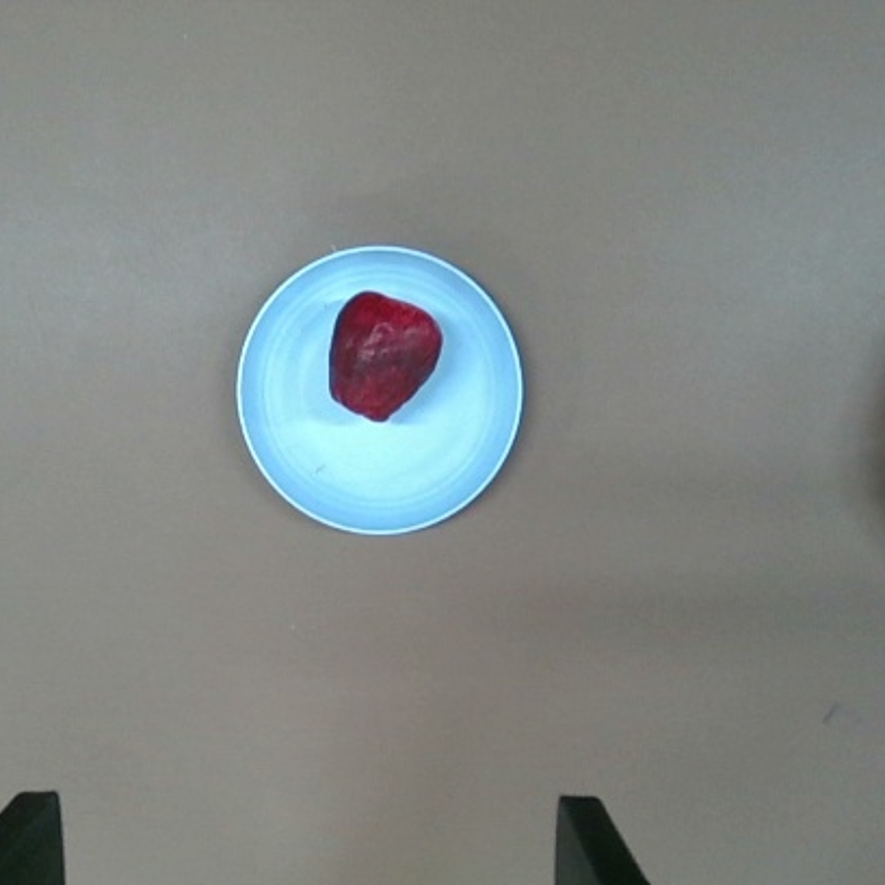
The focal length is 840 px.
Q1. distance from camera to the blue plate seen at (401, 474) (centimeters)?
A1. 61.3

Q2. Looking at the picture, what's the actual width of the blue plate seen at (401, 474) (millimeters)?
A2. 200

